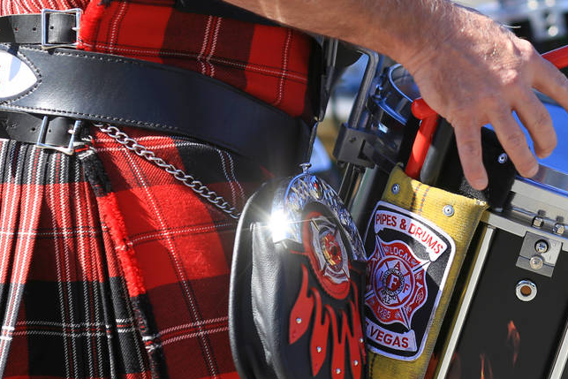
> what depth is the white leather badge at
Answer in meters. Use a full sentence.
The camera is separated from the white leather badge by 1.45m.
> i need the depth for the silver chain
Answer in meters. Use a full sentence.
The image puts the silver chain at a depth of 1.43m.
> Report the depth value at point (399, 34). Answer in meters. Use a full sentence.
The image puts point (399, 34) at a depth of 1.39m.
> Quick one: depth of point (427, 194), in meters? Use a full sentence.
Measured from the camera, point (427, 194) is 1.45m away.
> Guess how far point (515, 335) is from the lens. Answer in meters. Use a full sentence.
Along the camera's viewing axis, point (515, 335) is 1.48m out.
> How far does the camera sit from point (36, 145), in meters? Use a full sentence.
Point (36, 145) appears at a camera distance of 1.42m.
